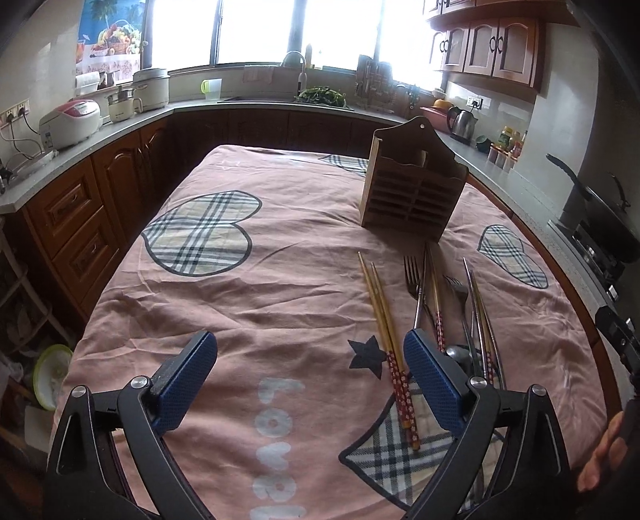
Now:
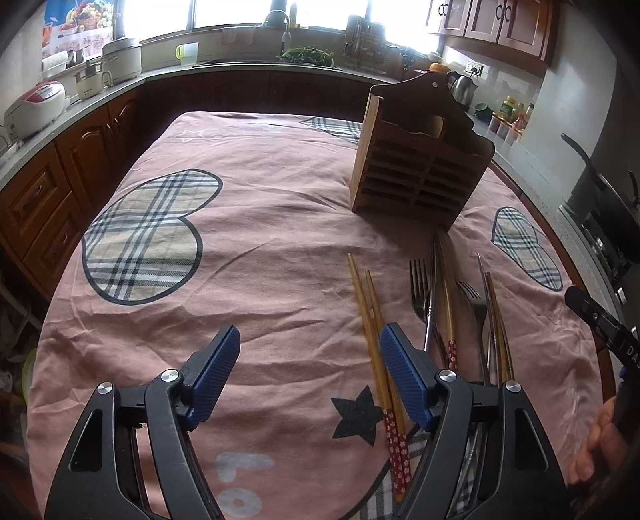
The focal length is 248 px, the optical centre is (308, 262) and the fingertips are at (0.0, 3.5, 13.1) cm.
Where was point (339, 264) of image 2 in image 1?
[352, 259]
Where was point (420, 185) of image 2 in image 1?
[412, 204]
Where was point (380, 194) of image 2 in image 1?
[382, 212]
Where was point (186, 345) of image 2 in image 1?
[240, 304]
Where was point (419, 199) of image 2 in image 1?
[411, 215]
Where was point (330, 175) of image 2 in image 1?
[344, 200]
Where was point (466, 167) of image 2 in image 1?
[447, 188]
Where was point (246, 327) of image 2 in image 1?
[287, 292]
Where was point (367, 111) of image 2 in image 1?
[371, 149]
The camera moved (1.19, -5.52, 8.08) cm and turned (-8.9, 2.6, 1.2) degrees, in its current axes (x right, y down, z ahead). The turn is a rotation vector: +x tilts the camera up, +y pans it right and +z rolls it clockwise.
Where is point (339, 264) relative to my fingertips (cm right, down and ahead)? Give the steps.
Same point in image 1: (352, 259)
Lens distortion: small
With the camera's turn undone = (352, 259) rotated by (8.9, -2.6, -1.2) degrees = (341, 219)
Disparity in y = 219 − 264 = -45 px
Pixels from centre = 219 − 262 = -43 px
Depth = (focal length × move down − pixels from centre × move ahead) / disparity = (248 × (-5.52) − (-43) × 8.08) / (-45) = (-1368.96 − (-347.44)) / (-45) = -1021.52 / (-45) = 22.7 cm
Right of the camera = (x − centre x) × depth / focal length = (339 − 308) × 22.7 / 248 = 2.8 cm
Down from the camera = (y − centre y) × depth / focal length = (264 − 262) × 22.7 / 248 = 0.2 cm
From the fingertips = (right, down, depth) − fingertips = (2.8, 0.2, 22.7) − (0.0, 3.5, 13.1) = (2.8, -3.3, 9.6) cm
Would closing now pinch that exact spot? no
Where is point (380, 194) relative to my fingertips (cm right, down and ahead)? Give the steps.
Same point in image 1: (382, 212)
Lens distortion: small
With the camera's turn undone = (382, 212) rotated by (8.9, -2.6, -1.2) degrees = (371, 170)
Disparity in y = 170 − 194 = -24 px
Pixels from centre = 170 − 262 = -92 px
Depth = (focal length × move down − pixels from centre × move ahead) / disparity = (248 × (-5.52) − (-92) × 8.08) / (-24) = (-1368.96 − (-743.36)) / (-24) = -625.6 / (-24) = 26.1 cm
Right of the camera ≈ 8.1 cm
Down from the camera ≈ -7.6 cm
From the fingertips = (right, down, depth) − fingertips = (8.1, -7.6, 26.1) − (0.0, 3.5, 13.1) = (8.1, -11.1, 13.0) cm
Would closing now pinch that exact spot? no
